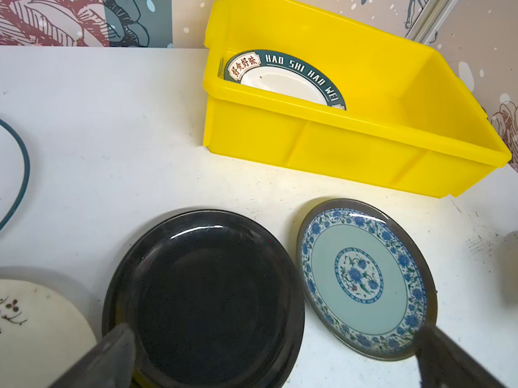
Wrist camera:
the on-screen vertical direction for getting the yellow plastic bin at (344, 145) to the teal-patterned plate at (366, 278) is down
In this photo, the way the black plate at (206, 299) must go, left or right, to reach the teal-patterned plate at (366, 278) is right.
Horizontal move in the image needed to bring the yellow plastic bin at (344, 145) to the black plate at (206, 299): left.
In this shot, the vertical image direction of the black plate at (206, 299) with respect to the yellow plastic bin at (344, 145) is down.
